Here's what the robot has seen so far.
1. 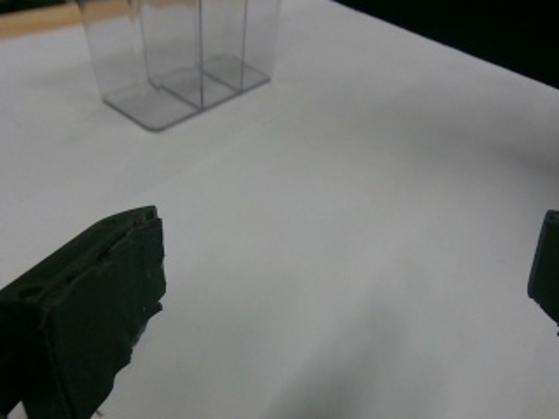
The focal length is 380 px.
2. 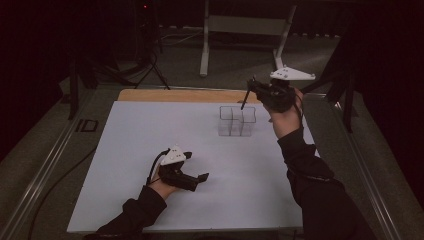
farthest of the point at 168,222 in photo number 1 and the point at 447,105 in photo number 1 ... the point at 447,105 in photo number 1
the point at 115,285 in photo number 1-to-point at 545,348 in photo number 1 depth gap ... 9.6 cm
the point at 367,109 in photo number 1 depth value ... 31.5 cm
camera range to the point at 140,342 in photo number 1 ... 15.8 cm
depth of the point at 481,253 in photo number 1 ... 21.3 cm
